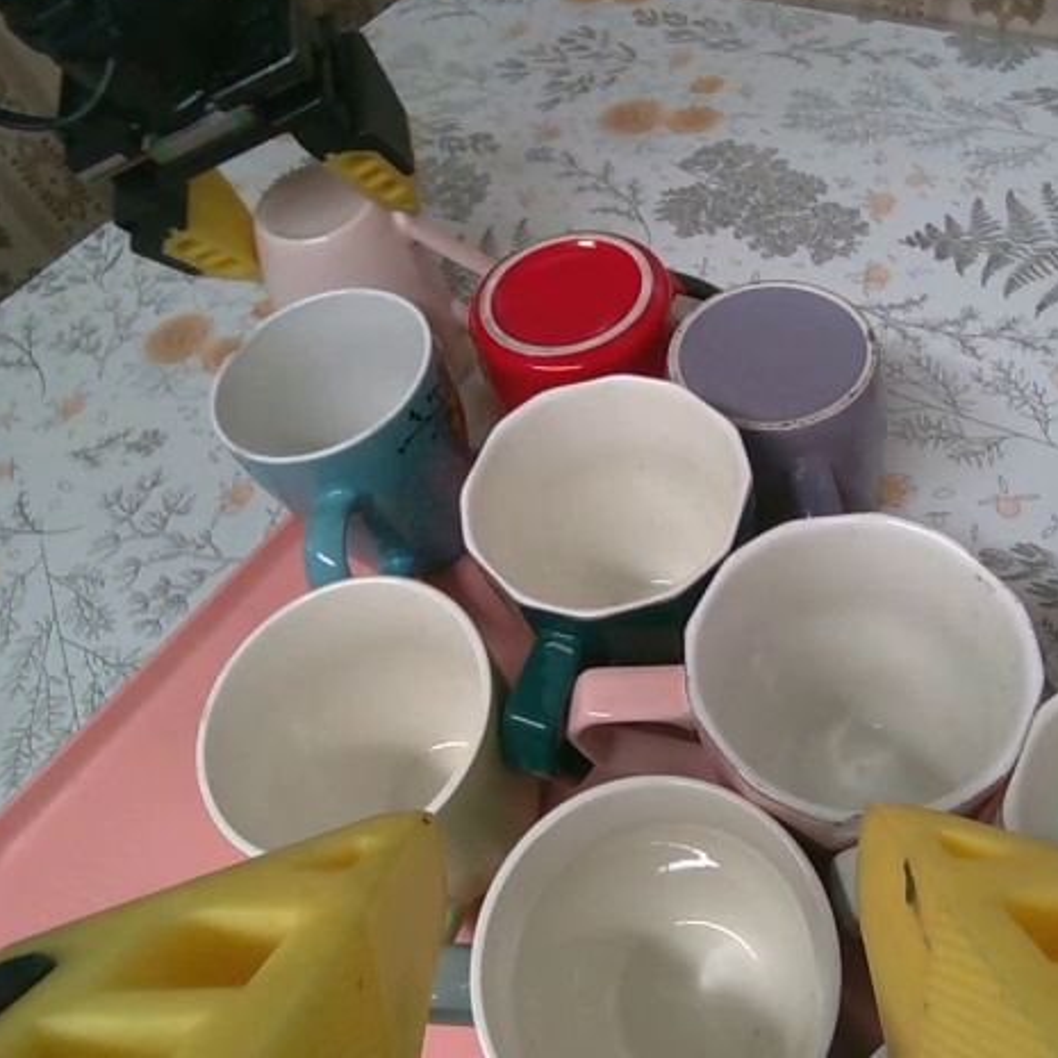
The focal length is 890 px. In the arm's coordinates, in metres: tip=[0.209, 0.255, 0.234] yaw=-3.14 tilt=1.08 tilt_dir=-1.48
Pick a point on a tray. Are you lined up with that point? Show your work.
Tray: at (87, 811)
Going straight down, the gripper lands at: (745, 1026)
Error right in the image ≈ -0.251 m
Error up in the image ≈ 0.085 m
Image right, in the arm's axes = (cos(yaw), sin(yaw)) = (cos(-3.14), sin(-3.14)) = (-1.000, -0.002)
Image up, in the arm's axes = (-sin(yaw), cos(yaw)) = (0.002, -1.000)
Move = error right · image right + error up · image up = -0.251 · (-1.000, -0.002) + 0.085 · (0.002, -1.000) = (0.251, -0.084) m
New position = tip + move = (0.209, 0.255) + (0.251, -0.084) = (0.460, 0.171) m
Length of the move = √(0.251² + (-0.084)²) = 0.265 m
Lined up (within 0.02 m)? 0.265 ≥ 0.02, so no
